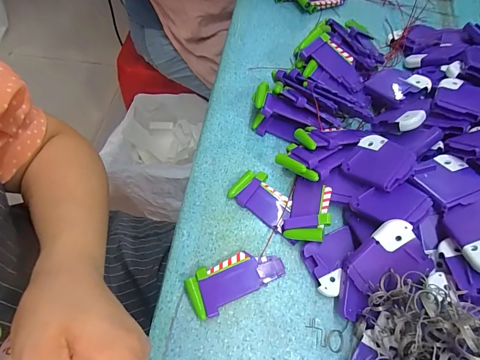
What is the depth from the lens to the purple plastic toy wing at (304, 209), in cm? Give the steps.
Edges: (306, 179), (306, 241)
Actual size across the line of sight ≈ 6.2 cm
Size in the image = 241 - 179 = 62 px
Focal length ≈ 310 px
Depth = focal length * actual size / size in the image = 310 * 6.2 / 62 = 31.0 cm
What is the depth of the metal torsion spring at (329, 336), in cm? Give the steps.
Edges: (304, 327), (343, 338)
Actual size across the line of sight ≈ 3.5 cm
Size in the image = sqrt((343 - 304)^2 + (338 - 327)^2) = 41 px
Depth = focal length * actual size / size in the image = 310 * 3.5 / 41 = 26.5 cm
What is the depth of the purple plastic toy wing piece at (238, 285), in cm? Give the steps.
Edges: (192, 309), (278, 257)
Actual size across the line of sight ≈ 9.4 cm
Size in the image = sqrt((278 - 192)^2 + (309 - 257)^2) = 100 px
Depth = focal length * actual size / size in the image = 310 * 9.4 / 100 = 29.1 cm
